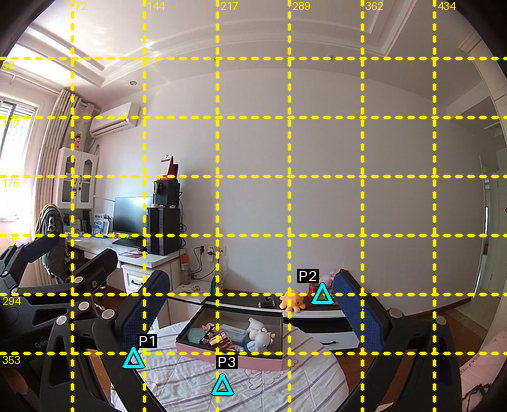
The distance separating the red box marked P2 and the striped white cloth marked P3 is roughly 1.21 m.
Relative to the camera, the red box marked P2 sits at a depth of 1.35 m.
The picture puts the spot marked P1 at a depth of 0.35 m.
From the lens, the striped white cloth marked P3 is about 0.33 m away.
